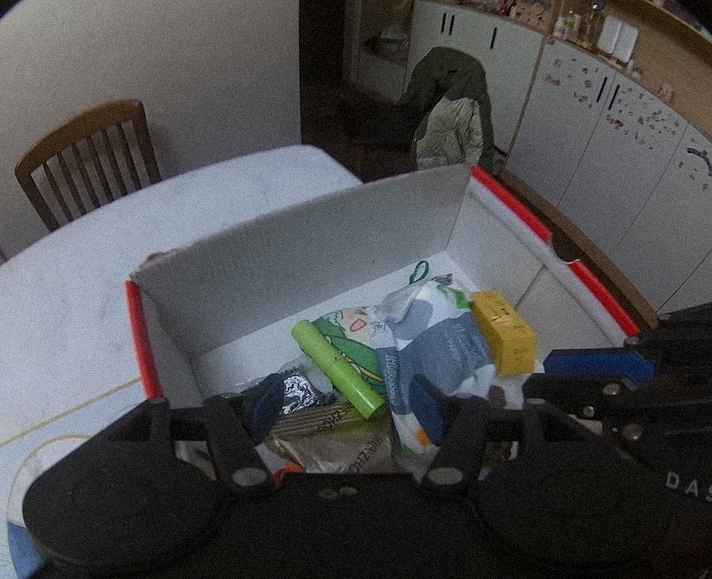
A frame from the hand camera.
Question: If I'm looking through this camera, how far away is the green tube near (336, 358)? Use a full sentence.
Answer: Looking through the camera, the green tube near (336, 358) is about 0.216 m away.

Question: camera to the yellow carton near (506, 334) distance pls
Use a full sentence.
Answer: Seen from the camera, the yellow carton near (506, 334) lies at a depth of 0.221 m.

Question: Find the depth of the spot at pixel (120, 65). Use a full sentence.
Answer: The z-distance from the camera to the spot at pixel (120, 65) is 0.600 m.

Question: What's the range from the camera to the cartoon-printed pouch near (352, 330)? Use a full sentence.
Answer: The camera is separated from the cartoon-printed pouch near (352, 330) by 0.232 m.

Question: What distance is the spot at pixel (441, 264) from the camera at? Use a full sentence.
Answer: The range from the camera to the spot at pixel (441, 264) is 0.328 m.

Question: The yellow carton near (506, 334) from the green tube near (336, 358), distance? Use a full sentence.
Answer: The distance separating the yellow carton near (506, 334) and the green tube near (336, 358) is roughly 0.123 m.

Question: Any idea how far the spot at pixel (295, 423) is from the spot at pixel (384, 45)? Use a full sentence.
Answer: The 3D distance between the spot at pixel (295, 423) and the spot at pixel (384, 45) comes to 2.765 m.

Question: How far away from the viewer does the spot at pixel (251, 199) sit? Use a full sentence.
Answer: The z-distance from the camera to the spot at pixel (251, 199) is 0.377 m.

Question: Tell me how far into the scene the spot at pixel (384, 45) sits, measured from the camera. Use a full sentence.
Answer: The depth at the spot at pixel (384, 45) is 1.992 m.

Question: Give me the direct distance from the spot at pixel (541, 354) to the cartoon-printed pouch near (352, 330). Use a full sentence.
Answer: The straight-line distance between the spot at pixel (541, 354) and the cartoon-printed pouch near (352, 330) is 0.177 m.

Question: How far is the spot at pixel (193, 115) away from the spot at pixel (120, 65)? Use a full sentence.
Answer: The estimated distance from the spot at pixel (120, 65) to the spot at pixel (193, 115) is 0.331 m.

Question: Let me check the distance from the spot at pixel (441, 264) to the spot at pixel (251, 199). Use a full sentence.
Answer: The segment joining the spot at pixel (441, 264) and the spot at pixel (251, 199) has a length of 0.234 m.

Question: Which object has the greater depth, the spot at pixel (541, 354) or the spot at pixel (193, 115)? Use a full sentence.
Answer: Of the pair the spot at pixel (541, 354) and the spot at pixel (193, 115), the one farther out is the spot at pixel (193, 115).

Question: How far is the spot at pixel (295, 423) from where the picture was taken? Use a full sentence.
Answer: The range from the camera to the spot at pixel (295, 423) is 0.185 m.

